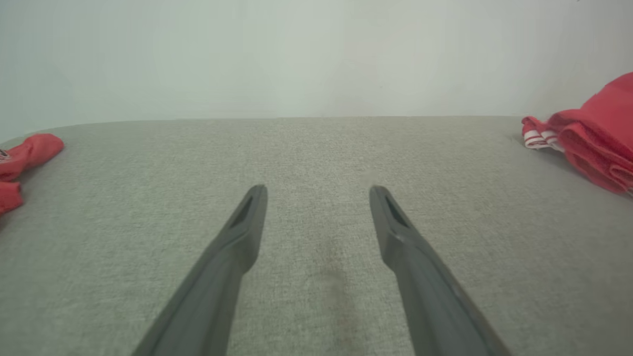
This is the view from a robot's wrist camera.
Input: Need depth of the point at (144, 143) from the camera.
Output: ~256 mm
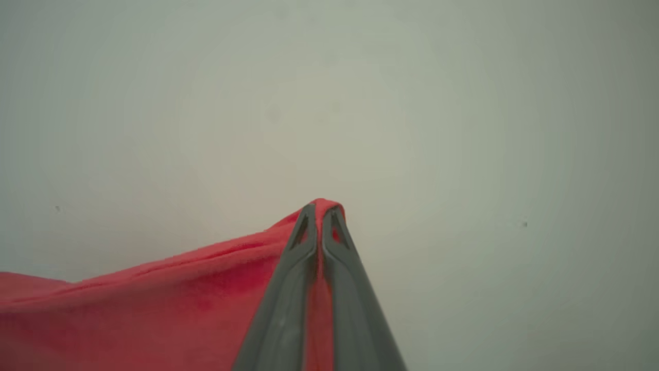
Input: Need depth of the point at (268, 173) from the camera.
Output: ~277 mm
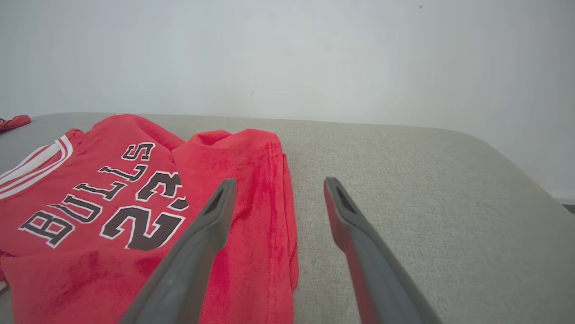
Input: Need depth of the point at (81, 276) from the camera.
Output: ~159 mm
